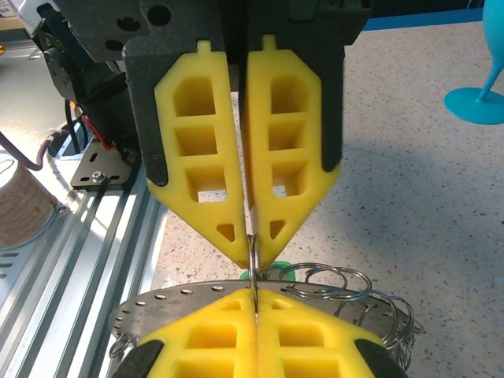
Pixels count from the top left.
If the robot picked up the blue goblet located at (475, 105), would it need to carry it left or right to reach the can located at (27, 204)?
Left.

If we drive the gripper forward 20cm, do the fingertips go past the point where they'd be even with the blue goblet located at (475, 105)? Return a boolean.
False

